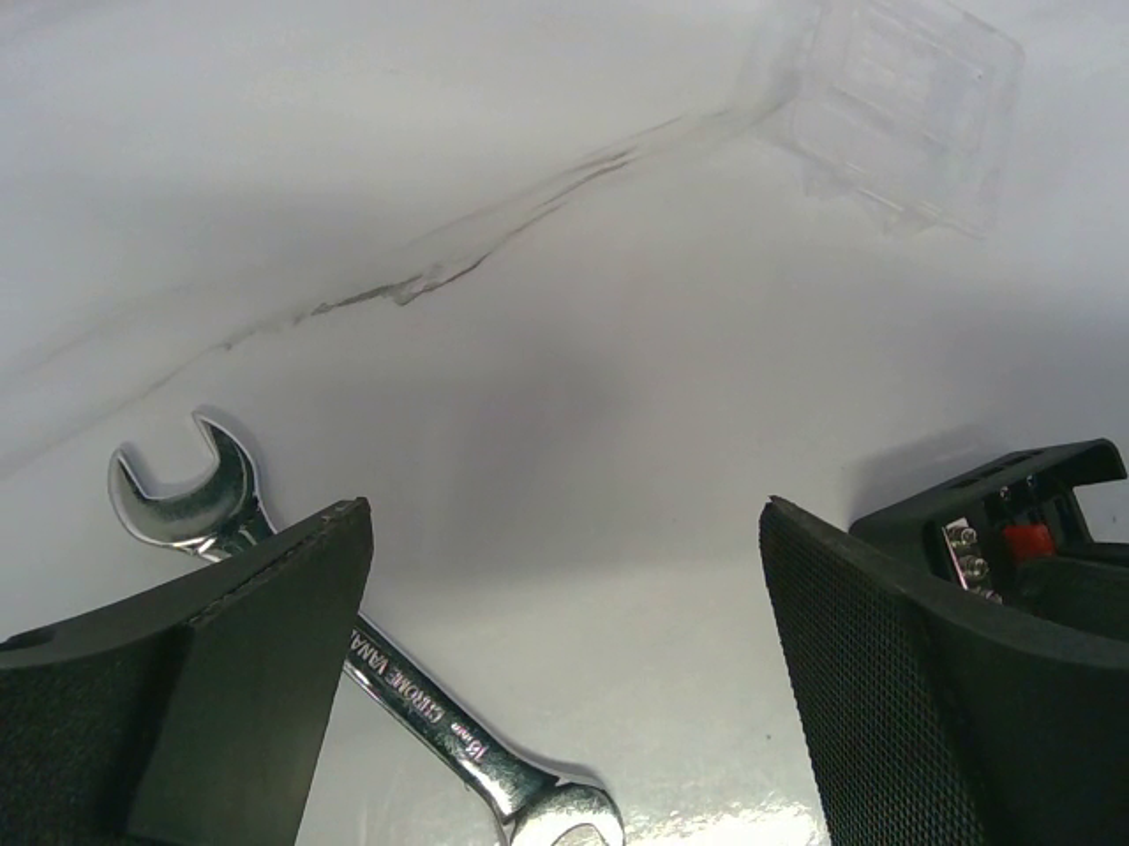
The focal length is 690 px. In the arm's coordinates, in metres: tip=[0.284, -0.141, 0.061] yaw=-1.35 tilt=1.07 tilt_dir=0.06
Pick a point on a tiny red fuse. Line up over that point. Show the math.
Tiny red fuse: pixel (1029, 541)
Where the gripper would land: (492, 518)
Offset right in the image ≈ 0.158 m
Offset up in the image ≈ -0.007 m
Image right, in the arm's axes = (cos(yaw), sin(yaw)) = (cos(-1.35), sin(-1.35)) = (0.219, -0.976)
Image up, in the arm's axes = (-sin(yaw), cos(yaw)) = (0.976, 0.219)
Move = offset right · image right + offset up · image up = 0.158 · (0.219, -0.976) + (-0.007) · (0.976, 0.219) = (0.028, -0.156) m
New position = tip + move = (0.284, -0.141) + (0.028, -0.156) = (0.312, -0.297) m
Length of the move = √(0.028² + (-0.156)²) = 0.158 m
Lined up already (within 0.02 m)? 0.158 ≥ 0.02, so no
